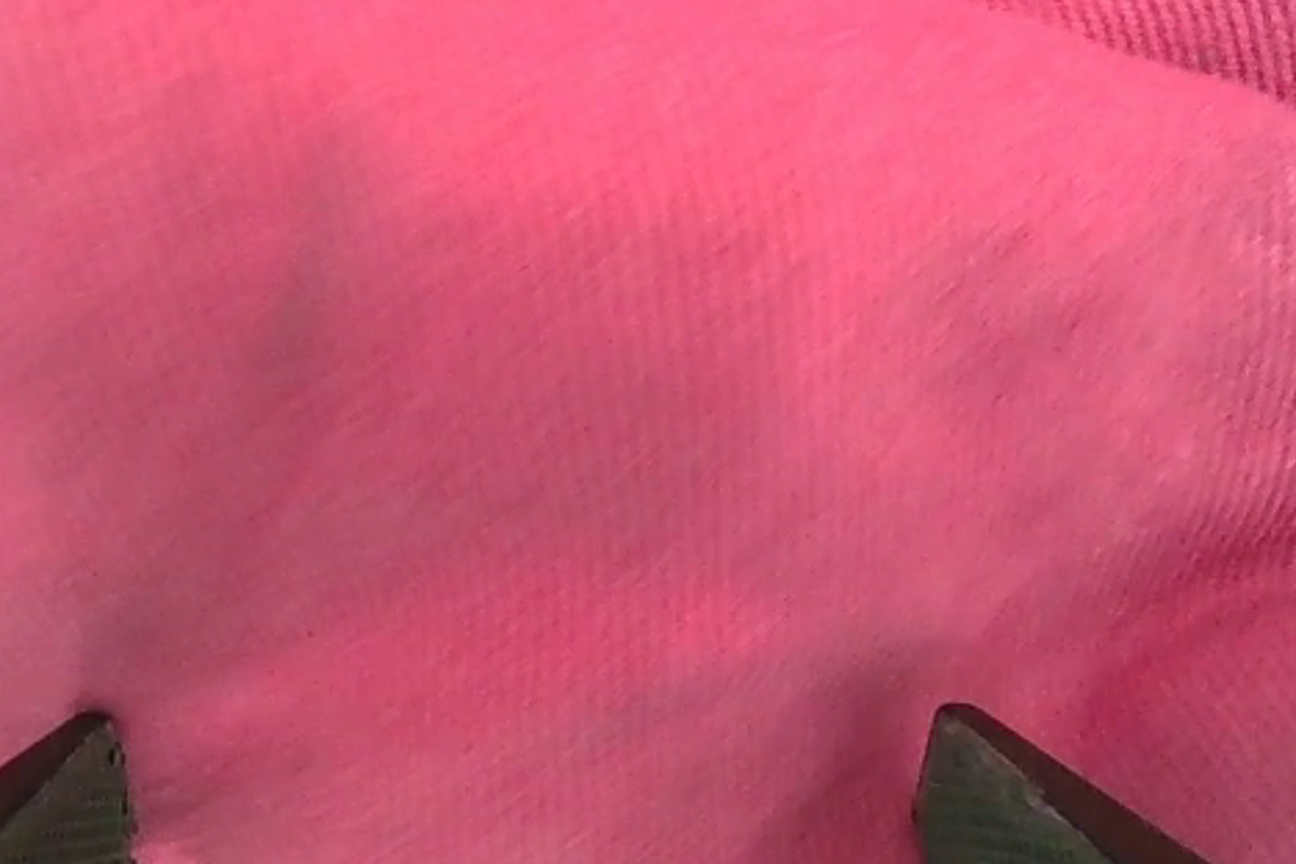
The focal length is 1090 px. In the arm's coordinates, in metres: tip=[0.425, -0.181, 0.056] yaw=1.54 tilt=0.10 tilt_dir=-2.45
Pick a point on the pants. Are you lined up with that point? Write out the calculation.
Pants: pixel (533, 414)
Where the gripper would land: (524, 735)
Gap right in the picture: about 0.001 m
Gap up in the picture: about 0.029 m
Picture right, in the arm's axes = (cos(yaw), sin(yaw)) = (cos(1.54), sin(1.54)) = (0.031, 1.000)
Picture up, in the arm's axes = (-sin(yaw), cos(yaw)) = (-1.000, 0.031)
Move = gap right * picture right + gap up * picture up = 0.001 * (0.031, 1.000) + 0.029 * (-1.000, 0.031) = (-0.029, 0.002) m
Goal = tip + move = (0.425, -0.181) + (-0.029, 0.002) = (0.396, -0.179) m
Distance to move = sqrt((-0.029)^2 + 0.002^2) = 0.029 m
Lined up (within 0.02 m)? 0.029 >= 0.02, so no
